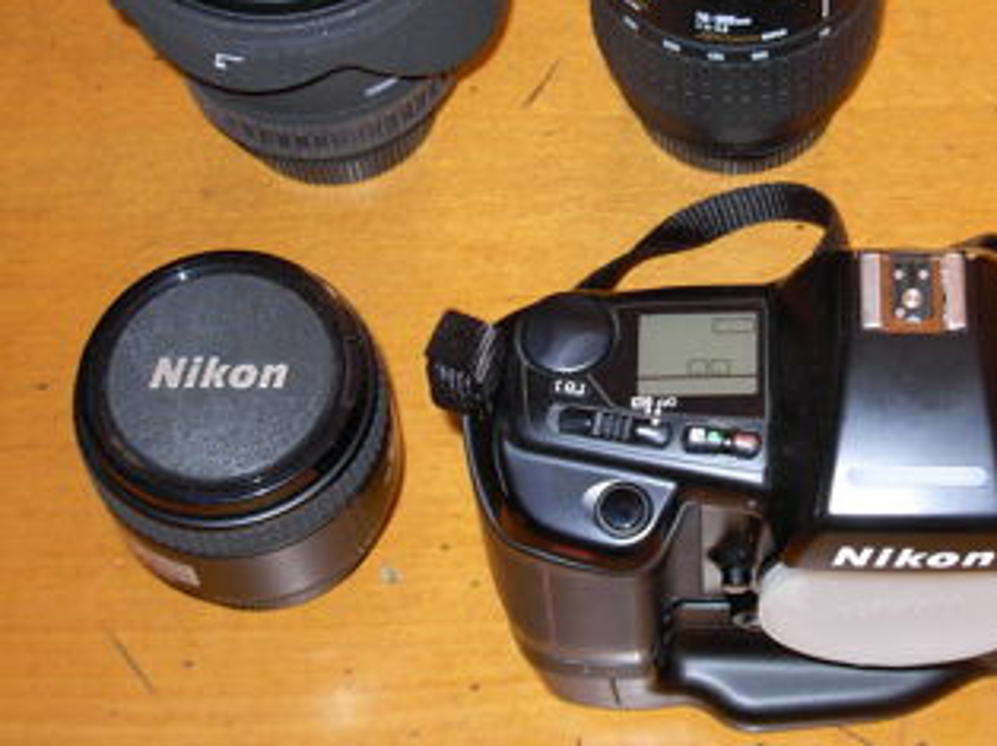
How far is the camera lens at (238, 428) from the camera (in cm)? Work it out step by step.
Edges: (238, 250), (238, 609)
Actual span ≈ 8.8 cm
Span in the image = 609 − 250 = 359 px
Focal length ≈ 2810 px
Distance from the camera = focal length × actual span / span in the image = 2810 × 8.8 / 359 = 68.9 cm
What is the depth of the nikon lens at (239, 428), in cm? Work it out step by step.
Edges: (237, 250), (237, 609)
Actual span ≈ 8.8 cm
Span in the image = 609 − 250 = 359 px
Distance from the camera = focal length × actual span / span in the image = 2810 × 8.8 / 359 = 68.9 cm
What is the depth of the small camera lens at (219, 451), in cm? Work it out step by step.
Edges: (237, 250), (237, 609)
Actual span ≈ 8.8 cm
Span in the image = 609 − 250 = 359 px
Distance from the camera = focal length × actual span / span in the image = 2810 × 8.8 / 359 = 68.9 cm
